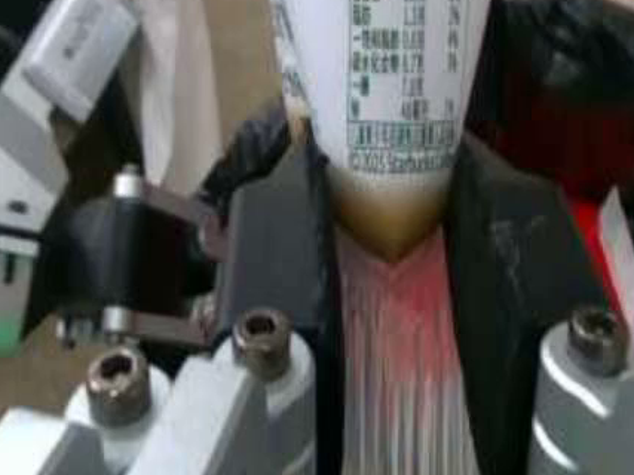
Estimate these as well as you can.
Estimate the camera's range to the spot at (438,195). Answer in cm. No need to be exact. 11 cm.
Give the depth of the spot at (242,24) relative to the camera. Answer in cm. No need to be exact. The camera is 108 cm from the spot at (242,24).
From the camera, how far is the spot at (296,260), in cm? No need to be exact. It's roughly 10 cm from the lens.
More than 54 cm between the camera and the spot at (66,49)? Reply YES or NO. NO
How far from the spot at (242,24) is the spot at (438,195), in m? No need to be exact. Best guess: 1.00 m.
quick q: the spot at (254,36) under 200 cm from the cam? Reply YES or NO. YES
